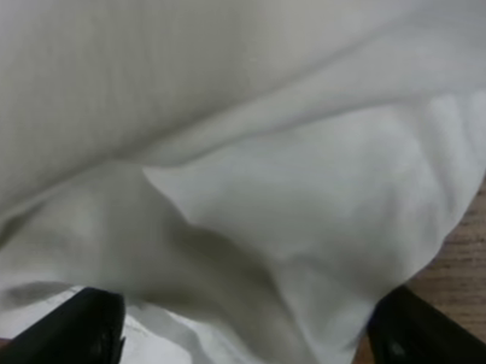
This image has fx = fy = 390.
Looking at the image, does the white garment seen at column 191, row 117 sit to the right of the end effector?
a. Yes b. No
b. No

